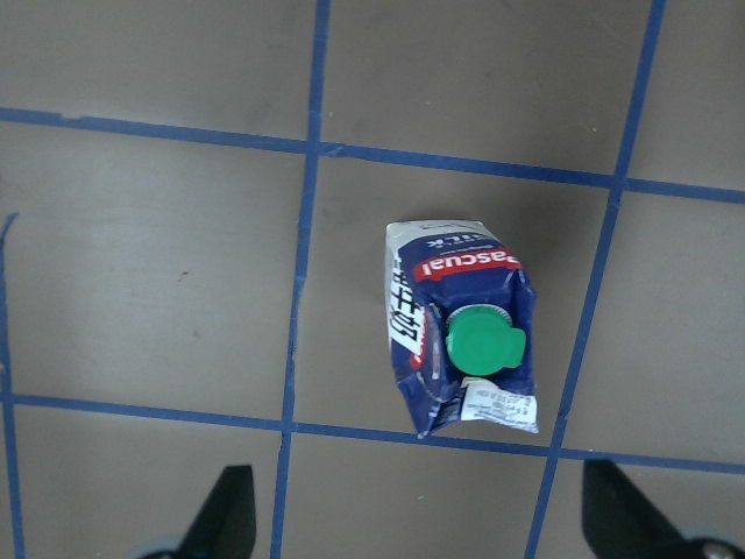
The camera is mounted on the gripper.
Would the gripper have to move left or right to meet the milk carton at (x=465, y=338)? right
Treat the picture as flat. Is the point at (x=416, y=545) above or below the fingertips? Below.
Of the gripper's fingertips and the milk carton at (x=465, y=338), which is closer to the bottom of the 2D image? The gripper's fingertips.
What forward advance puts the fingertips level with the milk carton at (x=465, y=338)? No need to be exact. Roughly 9 centimetres.
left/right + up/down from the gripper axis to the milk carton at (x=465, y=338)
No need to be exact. Right: 3 centimetres, up: 2 centimetres.
